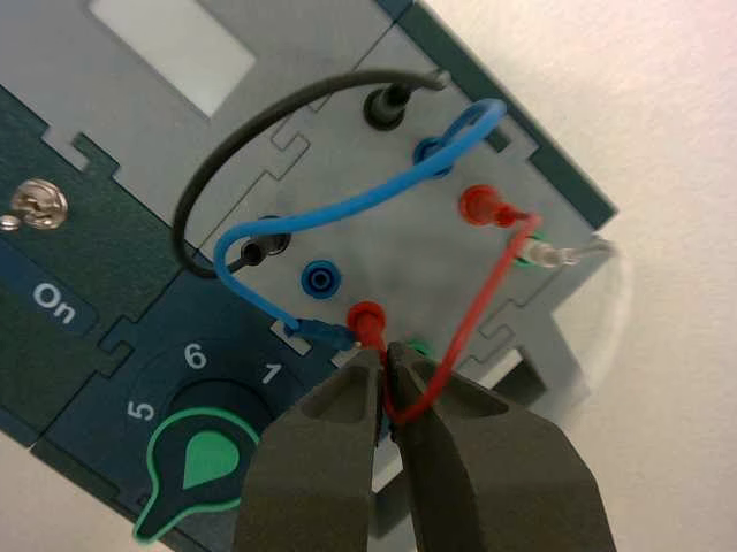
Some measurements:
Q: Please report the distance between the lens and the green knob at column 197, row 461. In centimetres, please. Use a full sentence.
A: The estimated depth of the green knob at column 197, row 461 from the camera is 16.7 cm.
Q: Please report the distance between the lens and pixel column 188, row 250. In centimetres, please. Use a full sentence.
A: Along the camera's viewing axis, pixel column 188, row 250 is 17.0 cm out.
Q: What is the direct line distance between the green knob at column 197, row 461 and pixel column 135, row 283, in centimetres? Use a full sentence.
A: distance from the green knob at column 197, row 461 to pixel column 135, row 283 is roughly 6.6 cm
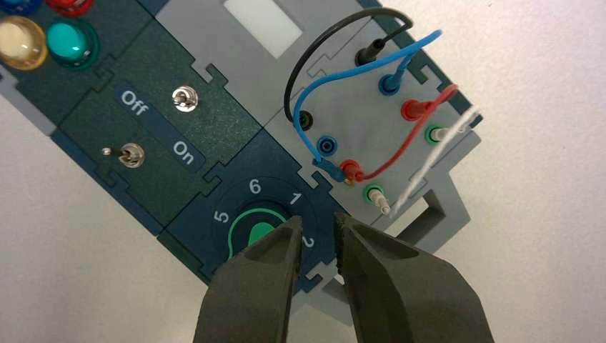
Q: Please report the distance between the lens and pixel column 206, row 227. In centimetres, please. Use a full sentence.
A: The estimated depth of pixel column 206, row 227 from the camera is 21.2 cm.
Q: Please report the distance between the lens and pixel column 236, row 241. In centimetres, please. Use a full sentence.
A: Along the camera's viewing axis, pixel column 236, row 241 is 19.2 cm out.
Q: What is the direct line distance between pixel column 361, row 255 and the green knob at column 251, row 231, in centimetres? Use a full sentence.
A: distance from pixel column 361, row 255 to the green knob at column 251, row 231 is roughly 10.6 cm
